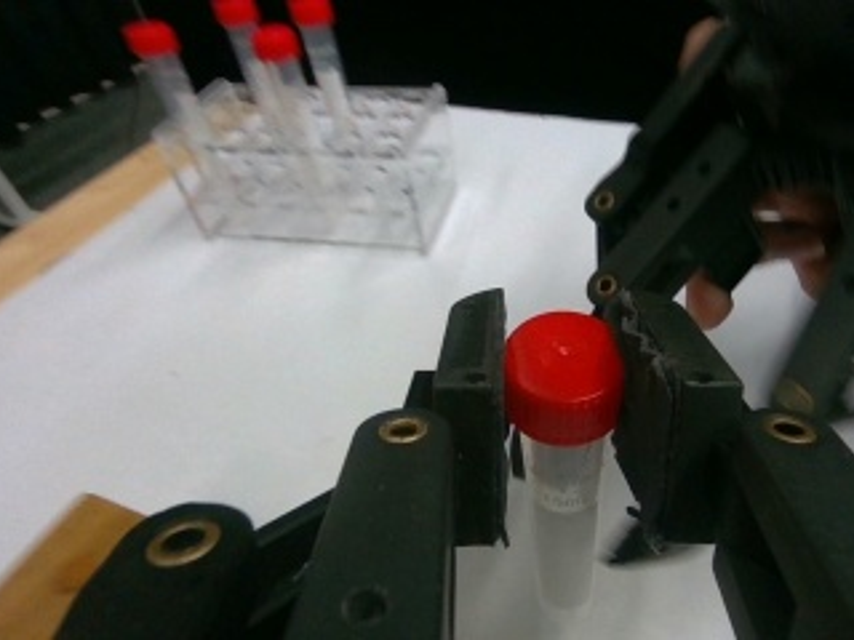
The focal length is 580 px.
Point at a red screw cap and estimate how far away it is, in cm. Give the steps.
Position in the image: (564, 358)
Edges: (564, 313), (564, 444)
Size in the image = 444 - 313 = 131 px
Real size ≈ 2.1 cm
Depth = focal length × real size / size in the image = 580 × 2.1 / 131 = 9.3 cm
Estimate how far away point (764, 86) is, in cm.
12.5
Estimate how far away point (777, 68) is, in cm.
12.6
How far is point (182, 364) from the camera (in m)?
0.305
